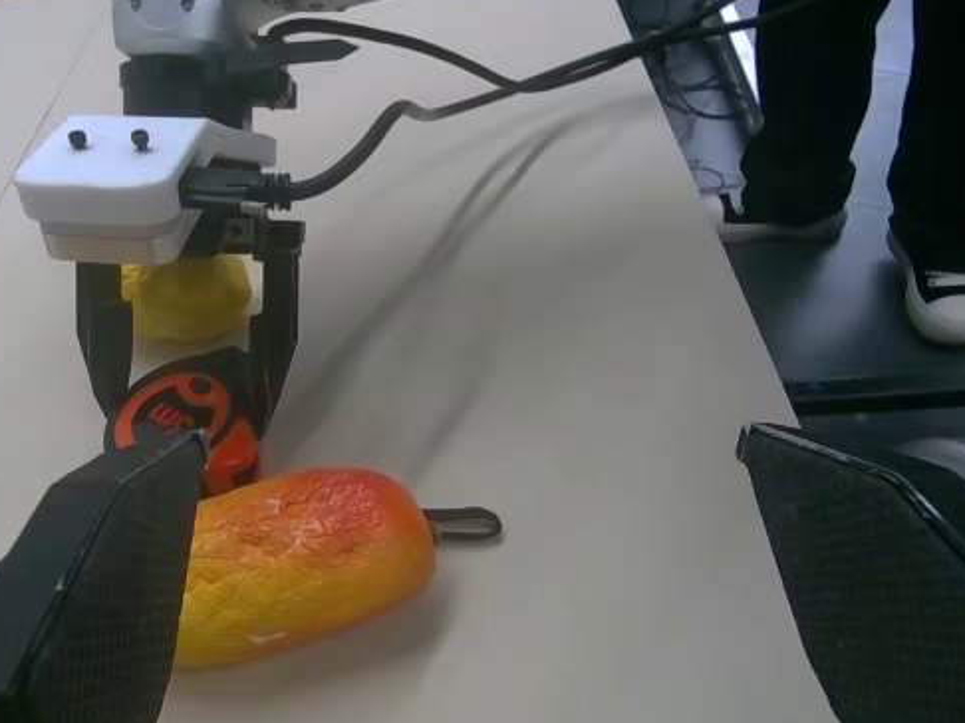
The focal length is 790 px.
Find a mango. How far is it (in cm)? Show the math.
Position in the image: (312, 553)
Endpoints: (270, 479), (315, 638)
Apparent span = sqrt((315 - 270)**2 + (638 - 479)**2) = 165 px
True span ~ 5.1 cm
Distance = focal length * true span / apparent span = 790 * 5.1 / 165 = 24.4 cm
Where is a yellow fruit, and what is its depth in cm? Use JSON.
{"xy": [189, 298], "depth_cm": 34.3}
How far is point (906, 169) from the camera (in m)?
1.010
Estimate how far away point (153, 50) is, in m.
0.264
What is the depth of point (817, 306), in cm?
112.1
